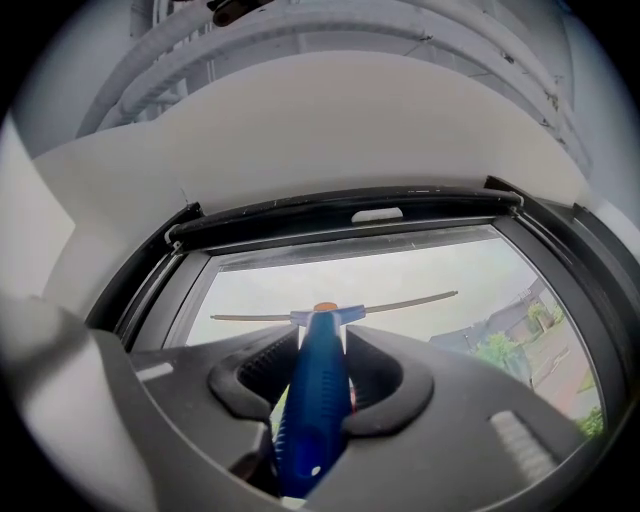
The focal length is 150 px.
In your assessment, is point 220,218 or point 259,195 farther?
point 259,195

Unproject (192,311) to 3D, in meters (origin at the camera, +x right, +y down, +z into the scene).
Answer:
(-0.261, 0.117, 0.234)

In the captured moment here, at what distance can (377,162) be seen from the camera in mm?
294

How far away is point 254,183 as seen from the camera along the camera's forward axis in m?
0.313

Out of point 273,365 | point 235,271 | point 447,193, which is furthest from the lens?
point 235,271

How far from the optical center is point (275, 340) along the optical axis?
0.251 ft

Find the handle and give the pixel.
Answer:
(313, 405)

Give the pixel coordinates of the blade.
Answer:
[406, 303]

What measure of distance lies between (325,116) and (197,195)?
361 mm

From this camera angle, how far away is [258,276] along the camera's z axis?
9.74 inches

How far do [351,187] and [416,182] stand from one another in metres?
0.168

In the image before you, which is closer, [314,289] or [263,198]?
[314,289]

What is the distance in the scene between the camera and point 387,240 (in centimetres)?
29.8

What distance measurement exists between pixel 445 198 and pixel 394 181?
14.6 cm

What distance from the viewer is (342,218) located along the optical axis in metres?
0.213

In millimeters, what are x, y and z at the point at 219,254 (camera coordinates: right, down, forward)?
(-250, 4, 322)

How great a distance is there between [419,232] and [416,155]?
0.179m

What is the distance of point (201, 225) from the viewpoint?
0.226 m

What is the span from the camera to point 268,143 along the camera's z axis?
0.258 meters
